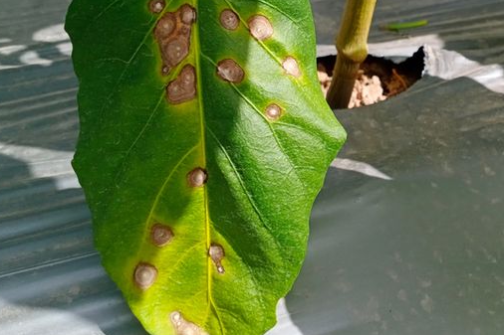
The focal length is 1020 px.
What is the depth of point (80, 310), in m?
0.326
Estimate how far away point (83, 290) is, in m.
0.333
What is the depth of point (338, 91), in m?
0.403
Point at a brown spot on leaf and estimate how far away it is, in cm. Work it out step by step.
Pixel: (174, 36)
Edges: (164, 74), (183, 4)
Apparent span = sqrt((183 - 164)**2 + (74 - 4)**2) = 73 px
Actual span ~ 2.2 cm
Distance from the camera = focal length * actual span / apparent span = 1020 * 2.2 / 73 = 30.7 cm
